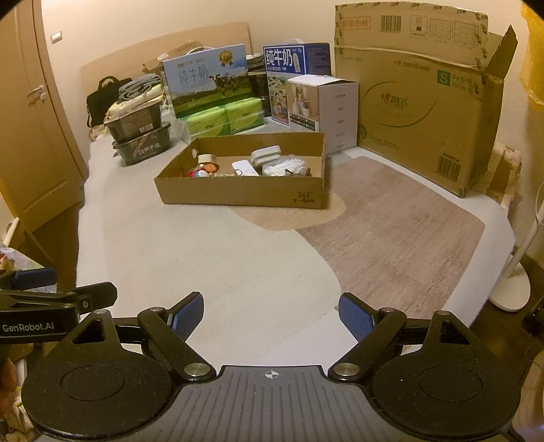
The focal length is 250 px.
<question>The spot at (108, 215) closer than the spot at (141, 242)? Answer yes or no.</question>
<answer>no</answer>
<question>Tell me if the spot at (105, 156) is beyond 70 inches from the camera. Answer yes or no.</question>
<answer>no</answer>
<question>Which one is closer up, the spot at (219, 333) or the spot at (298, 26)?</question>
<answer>the spot at (219, 333)</answer>
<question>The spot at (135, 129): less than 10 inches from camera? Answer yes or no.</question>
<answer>no</answer>
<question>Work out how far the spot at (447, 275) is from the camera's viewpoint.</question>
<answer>11.9 inches</answer>
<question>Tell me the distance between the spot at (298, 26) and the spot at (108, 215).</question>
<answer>60.3 inches</answer>
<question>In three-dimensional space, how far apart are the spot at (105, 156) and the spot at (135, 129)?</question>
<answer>12.9 inches</answer>
